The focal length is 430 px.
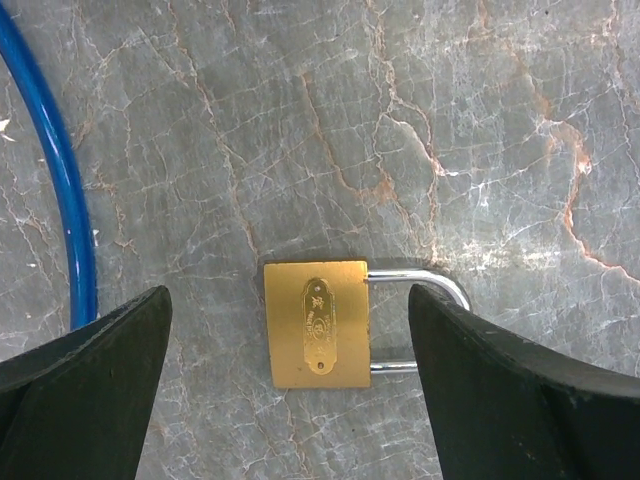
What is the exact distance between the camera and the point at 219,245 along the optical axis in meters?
0.221

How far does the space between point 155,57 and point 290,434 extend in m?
0.210

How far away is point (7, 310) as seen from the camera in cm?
23.3

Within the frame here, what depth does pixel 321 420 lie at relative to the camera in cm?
23.8

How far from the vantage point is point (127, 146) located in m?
0.213

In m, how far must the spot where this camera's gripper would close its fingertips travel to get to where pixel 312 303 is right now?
0.063

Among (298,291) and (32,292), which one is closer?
(298,291)

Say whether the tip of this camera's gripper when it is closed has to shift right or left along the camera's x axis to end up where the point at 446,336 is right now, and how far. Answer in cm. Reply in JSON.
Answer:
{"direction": "right", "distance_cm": 4.3}

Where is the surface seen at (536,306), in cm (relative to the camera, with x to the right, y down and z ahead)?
(10.7, 3.3, 22.1)

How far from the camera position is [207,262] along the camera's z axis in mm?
223

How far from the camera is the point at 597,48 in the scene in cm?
19.8

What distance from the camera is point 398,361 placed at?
0.229m

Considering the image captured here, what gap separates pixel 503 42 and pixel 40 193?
240 mm

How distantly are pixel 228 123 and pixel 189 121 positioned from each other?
0.064 ft

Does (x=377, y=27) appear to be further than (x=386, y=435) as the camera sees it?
No

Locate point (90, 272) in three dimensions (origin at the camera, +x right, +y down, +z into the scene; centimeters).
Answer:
(-12.2, 1.7, 22.2)

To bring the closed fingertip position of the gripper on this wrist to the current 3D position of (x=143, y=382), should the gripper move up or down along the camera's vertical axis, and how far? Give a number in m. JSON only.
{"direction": "down", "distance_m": 0.021}

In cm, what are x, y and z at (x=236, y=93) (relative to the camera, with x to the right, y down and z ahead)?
(-4.1, -7.1, 20.7)

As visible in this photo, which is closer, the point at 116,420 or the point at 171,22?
the point at 116,420

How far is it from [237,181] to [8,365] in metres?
0.147

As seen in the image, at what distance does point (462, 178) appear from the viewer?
0.691ft

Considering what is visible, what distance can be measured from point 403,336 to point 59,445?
177mm

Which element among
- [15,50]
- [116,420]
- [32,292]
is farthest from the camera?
[32,292]

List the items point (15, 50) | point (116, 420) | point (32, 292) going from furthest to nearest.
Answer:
point (32, 292)
point (15, 50)
point (116, 420)

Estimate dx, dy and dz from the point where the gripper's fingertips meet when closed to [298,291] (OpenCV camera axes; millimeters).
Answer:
(0, 6, 61)

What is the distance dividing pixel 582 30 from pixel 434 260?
120 millimetres

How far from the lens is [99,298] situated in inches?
9.03
